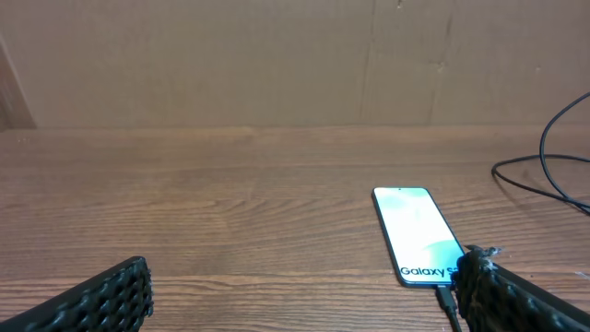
Left/right offset of the phone located at (x=422, y=243) with respect to the end effector, in inches? -> right 5.4 inches
What's the approach-axis offset to the phone located at (x=422, y=243) from the fingertips, in inches? -> about 7.1 inches
